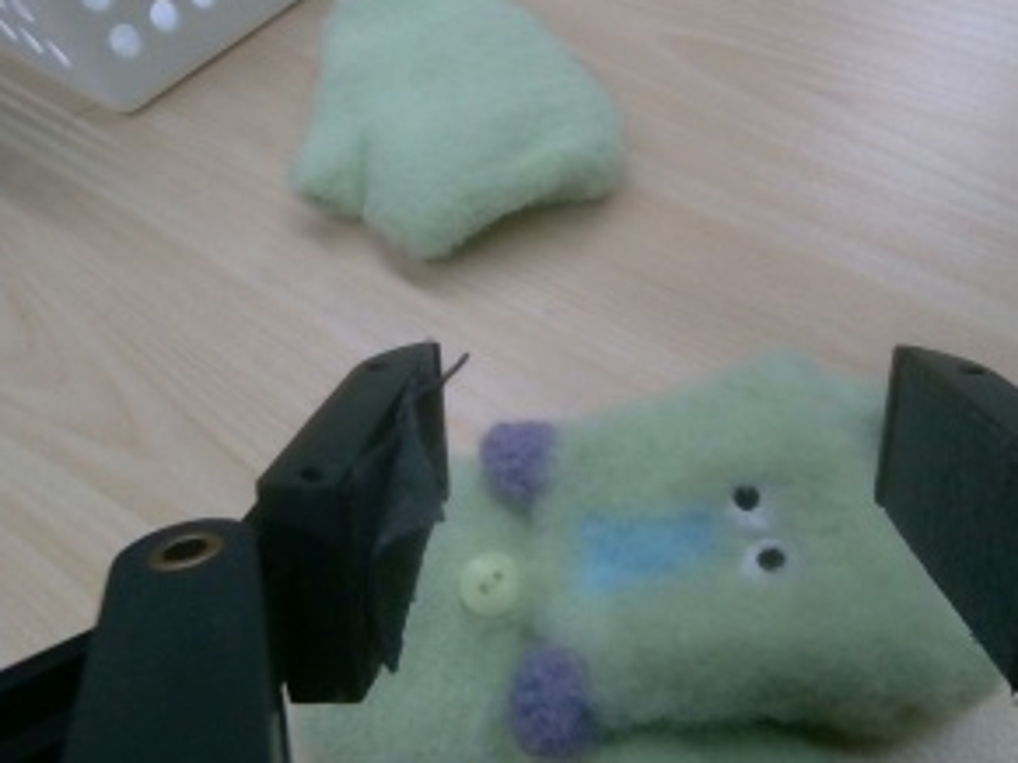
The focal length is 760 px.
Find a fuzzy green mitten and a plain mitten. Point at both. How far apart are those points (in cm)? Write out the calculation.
Fuzzy green mitten: pixel (694, 568), depth: about 13.5 cm
Plain mitten: pixel (456, 106), depth: about 20.8 cm
Difference in the image plane: about 11.8 cm
Depth difference = 20.8 - 13.5 = 7.3 cm
Distance = sqrt(difference in the image plane^2 + depth difference^2) = sqrt(11.8^2 + 7.3^2) = 13.9 cm
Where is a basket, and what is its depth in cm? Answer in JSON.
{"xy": [117, 8], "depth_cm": 22.6}
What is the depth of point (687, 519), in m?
0.142
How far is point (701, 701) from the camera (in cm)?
12.4
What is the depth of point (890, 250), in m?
0.192
